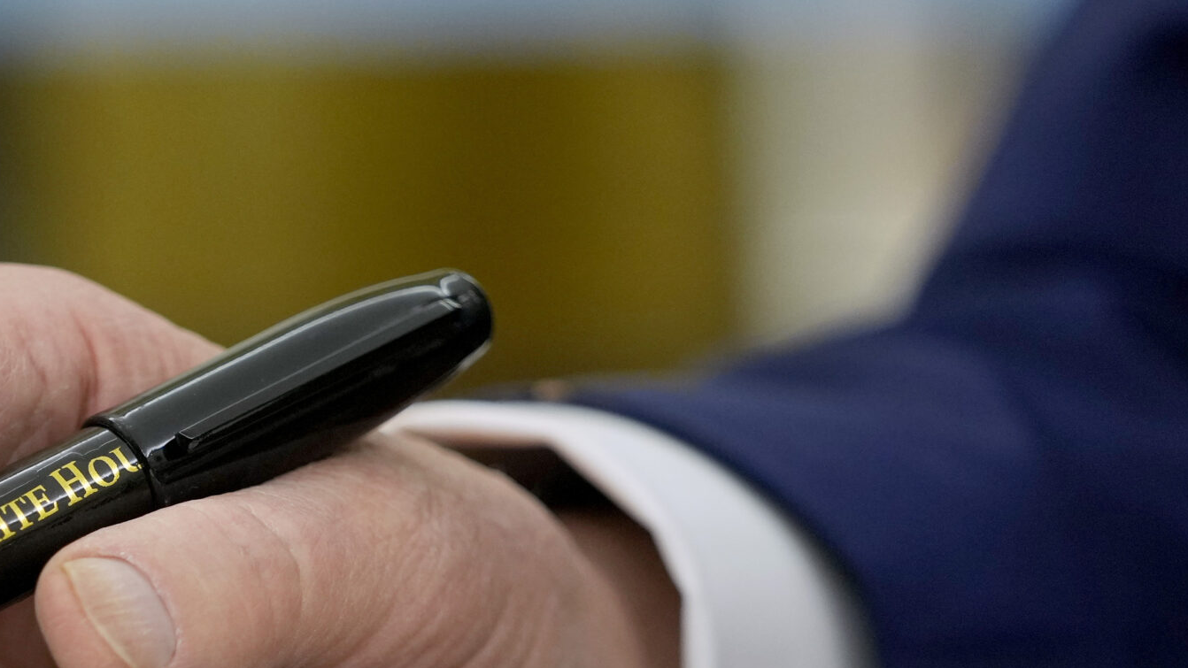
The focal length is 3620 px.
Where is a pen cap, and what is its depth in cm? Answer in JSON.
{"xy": [307, 383], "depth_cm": 42.3}
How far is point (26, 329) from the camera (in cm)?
44.6
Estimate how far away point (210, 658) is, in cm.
39.4
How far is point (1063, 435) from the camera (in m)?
0.551
